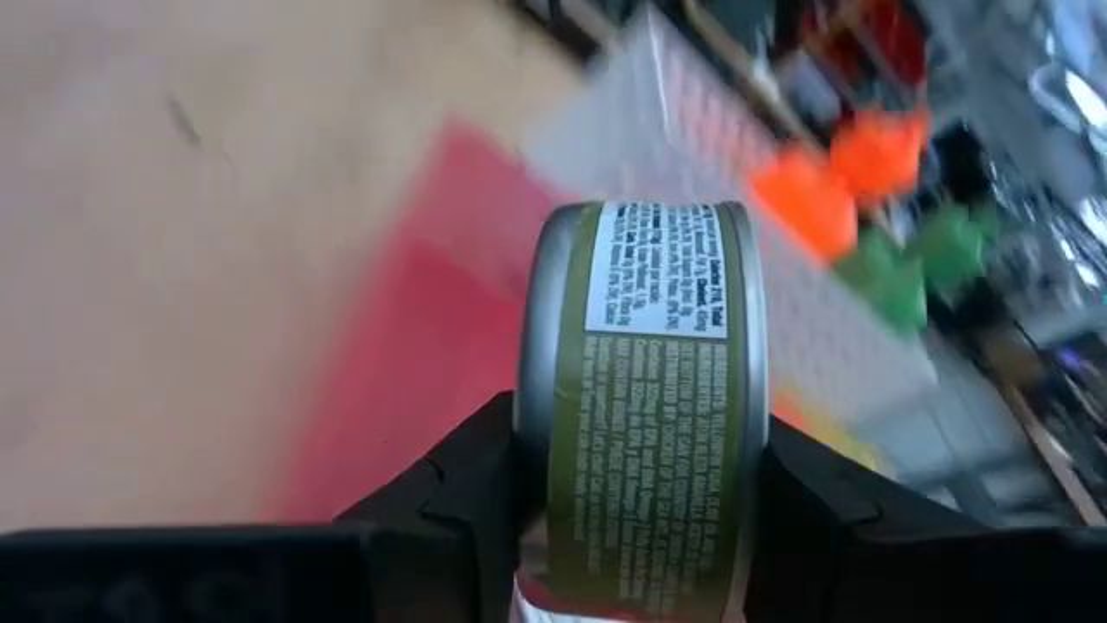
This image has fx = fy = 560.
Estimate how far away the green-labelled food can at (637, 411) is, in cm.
8.0
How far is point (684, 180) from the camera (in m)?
0.301
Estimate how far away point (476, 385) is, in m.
0.271
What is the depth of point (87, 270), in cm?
18.0
